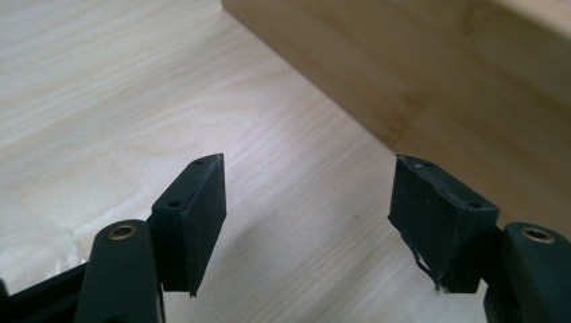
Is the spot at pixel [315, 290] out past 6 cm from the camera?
Yes.
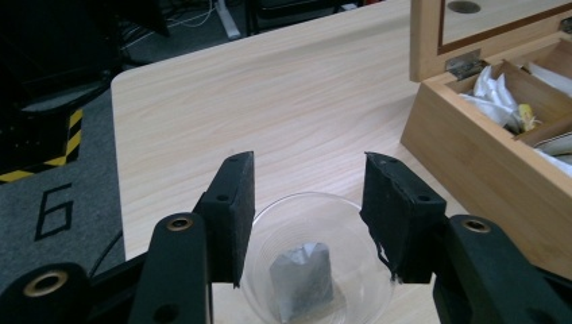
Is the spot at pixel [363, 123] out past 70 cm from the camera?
No.
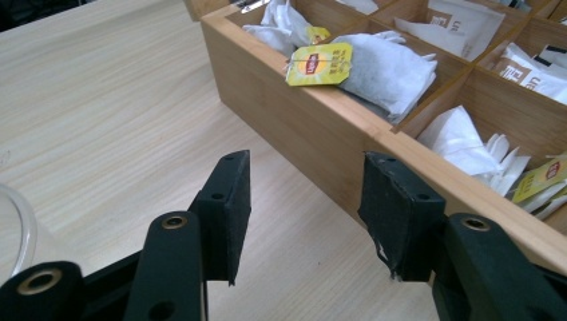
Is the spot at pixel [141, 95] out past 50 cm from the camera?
No.
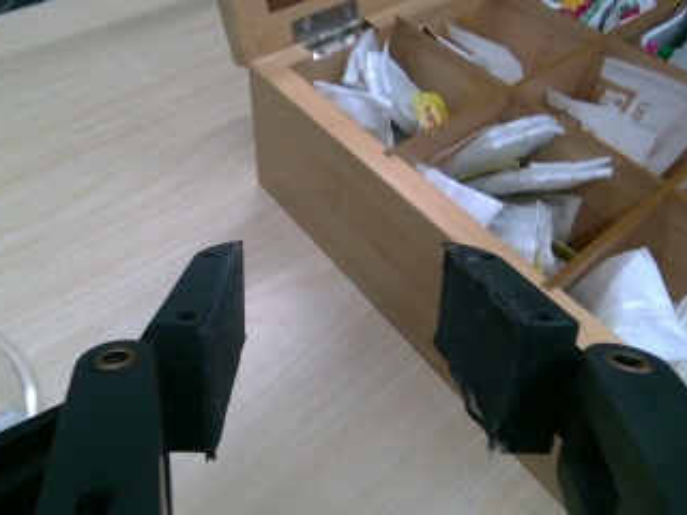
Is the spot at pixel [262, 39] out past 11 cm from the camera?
Yes.
